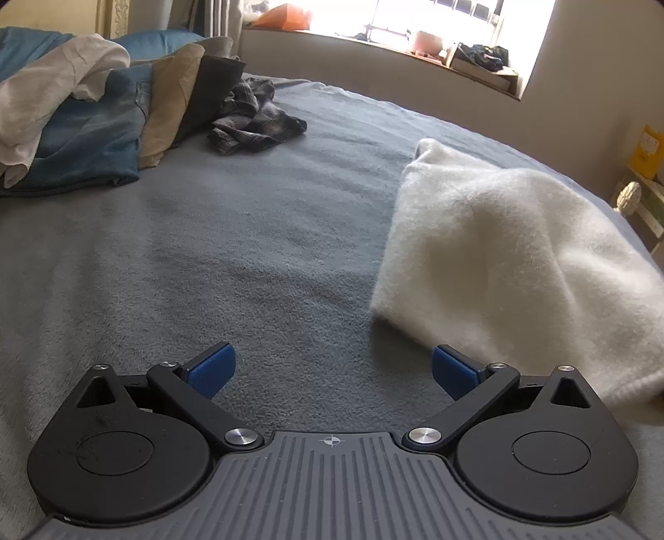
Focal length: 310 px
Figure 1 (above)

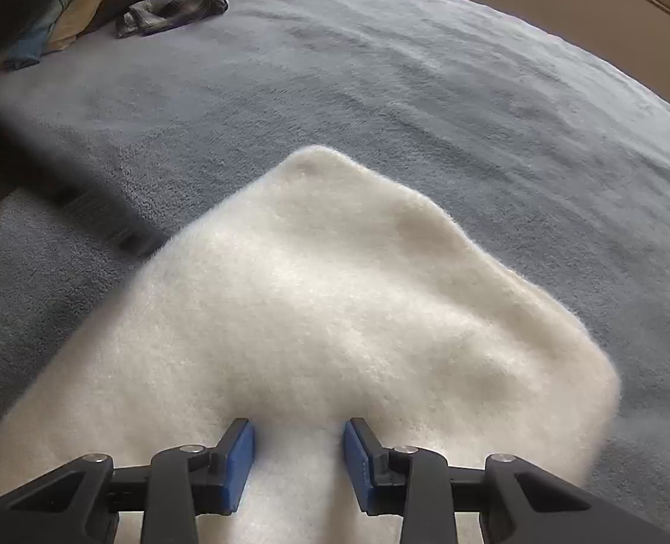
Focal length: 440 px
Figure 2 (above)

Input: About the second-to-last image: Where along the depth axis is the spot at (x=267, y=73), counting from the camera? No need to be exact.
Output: 52 inches
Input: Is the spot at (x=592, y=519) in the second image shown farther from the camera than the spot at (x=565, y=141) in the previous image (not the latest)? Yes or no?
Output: no
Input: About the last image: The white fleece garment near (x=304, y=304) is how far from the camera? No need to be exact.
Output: 7 inches
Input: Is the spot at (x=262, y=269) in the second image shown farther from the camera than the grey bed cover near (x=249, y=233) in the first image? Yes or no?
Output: no
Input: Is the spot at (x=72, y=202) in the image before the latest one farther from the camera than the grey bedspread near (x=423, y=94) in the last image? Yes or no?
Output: no
